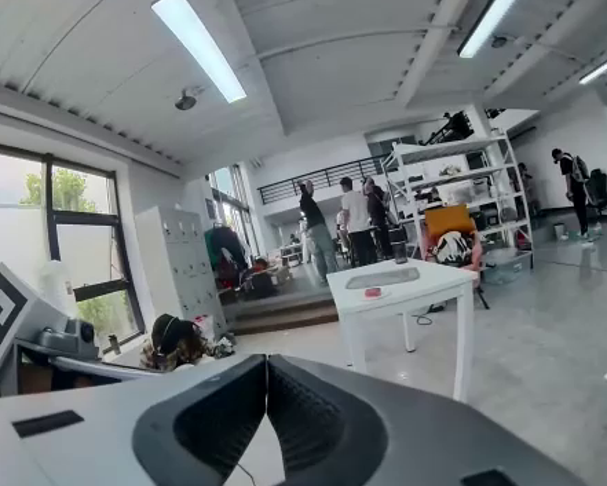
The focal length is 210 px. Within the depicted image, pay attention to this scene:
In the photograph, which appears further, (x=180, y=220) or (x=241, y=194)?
(x=241, y=194)

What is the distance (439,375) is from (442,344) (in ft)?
1.25

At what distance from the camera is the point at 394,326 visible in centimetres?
196.2

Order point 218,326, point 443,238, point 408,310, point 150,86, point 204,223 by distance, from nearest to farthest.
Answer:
point 408,310 → point 150,86 → point 443,238 → point 218,326 → point 204,223

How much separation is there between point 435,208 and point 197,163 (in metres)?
3.67

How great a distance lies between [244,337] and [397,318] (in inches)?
73.31

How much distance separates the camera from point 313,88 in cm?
237.1

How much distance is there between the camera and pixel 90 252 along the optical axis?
5.569 ft

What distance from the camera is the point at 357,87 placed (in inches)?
98.65

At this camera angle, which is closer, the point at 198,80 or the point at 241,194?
the point at 198,80

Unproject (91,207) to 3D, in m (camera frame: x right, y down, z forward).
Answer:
(-2.536, -0.490, 1.760)

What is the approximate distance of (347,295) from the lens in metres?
0.92

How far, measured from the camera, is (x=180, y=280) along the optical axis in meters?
2.11

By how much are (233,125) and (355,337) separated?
299.4 cm

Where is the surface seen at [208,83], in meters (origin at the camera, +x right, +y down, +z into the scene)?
(-0.917, -1.684, 1.741)

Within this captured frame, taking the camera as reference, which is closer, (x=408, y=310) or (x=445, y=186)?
(x=408, y=310)

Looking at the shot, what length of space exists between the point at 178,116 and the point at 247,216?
10.840ft

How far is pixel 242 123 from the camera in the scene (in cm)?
265.7

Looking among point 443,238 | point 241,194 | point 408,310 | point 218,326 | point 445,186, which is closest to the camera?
point 408,310

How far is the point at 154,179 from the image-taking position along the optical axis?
255.8cm

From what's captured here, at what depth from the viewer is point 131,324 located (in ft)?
6.67

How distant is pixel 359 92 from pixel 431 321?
298.8 cm

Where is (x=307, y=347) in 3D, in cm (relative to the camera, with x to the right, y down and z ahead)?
(6.2, 104.7, 196.1)
